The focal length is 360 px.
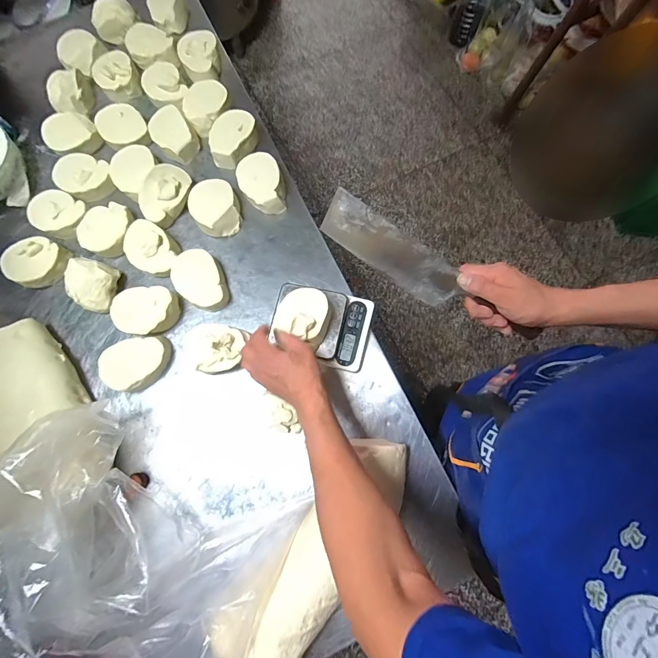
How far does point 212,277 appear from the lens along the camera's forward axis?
2.210 ft

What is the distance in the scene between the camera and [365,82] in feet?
6.254

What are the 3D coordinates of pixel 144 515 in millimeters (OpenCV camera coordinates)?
(-283, 287, 557)

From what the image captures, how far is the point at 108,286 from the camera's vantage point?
693mm

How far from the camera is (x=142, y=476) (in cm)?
61.9

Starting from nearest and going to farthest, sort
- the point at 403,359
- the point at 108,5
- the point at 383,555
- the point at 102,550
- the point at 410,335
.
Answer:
the point at 383,555, the point at 102,550, the point at 108,5, the point at 403,359, the point at 410,335

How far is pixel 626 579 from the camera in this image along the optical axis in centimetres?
18.2

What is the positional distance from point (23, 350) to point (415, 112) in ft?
6.294

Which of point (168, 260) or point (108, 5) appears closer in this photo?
point (168, 260)

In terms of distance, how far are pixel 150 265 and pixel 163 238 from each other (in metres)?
0.058

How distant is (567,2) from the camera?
1.767 m

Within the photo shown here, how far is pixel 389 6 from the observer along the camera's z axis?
2.052 m

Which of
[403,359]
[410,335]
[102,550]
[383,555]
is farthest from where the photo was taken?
[410,335]

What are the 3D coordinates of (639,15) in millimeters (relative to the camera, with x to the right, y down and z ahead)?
(1005, -1017, 1176)

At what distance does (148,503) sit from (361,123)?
185.1 centimetres

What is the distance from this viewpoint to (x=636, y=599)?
6.72 inches

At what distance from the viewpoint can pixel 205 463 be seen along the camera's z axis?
0.645m

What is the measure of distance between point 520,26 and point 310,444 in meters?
2.397

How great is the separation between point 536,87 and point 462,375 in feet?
4.701

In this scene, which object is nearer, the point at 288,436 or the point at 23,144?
the point at 288,436

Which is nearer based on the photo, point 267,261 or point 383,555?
point 383,555

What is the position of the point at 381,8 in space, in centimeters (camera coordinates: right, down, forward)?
(29.8, -180.9, 204.7)

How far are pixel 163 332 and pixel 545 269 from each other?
153.1 cm
